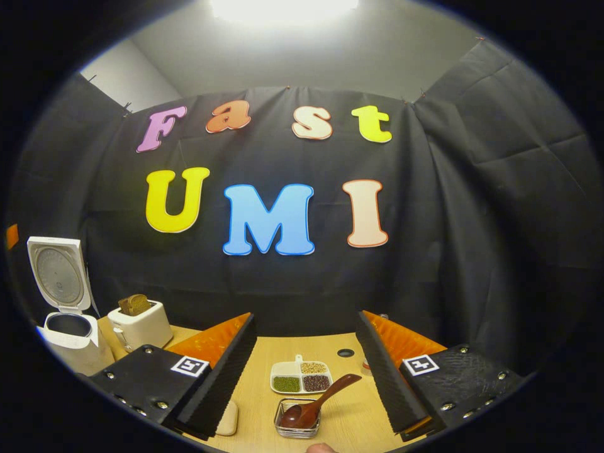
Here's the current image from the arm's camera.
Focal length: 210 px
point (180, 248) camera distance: 68.9 cm
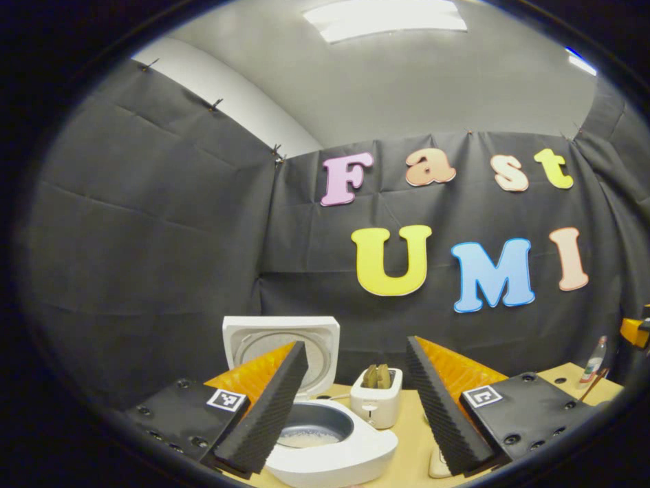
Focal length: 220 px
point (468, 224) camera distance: 76.5 cm
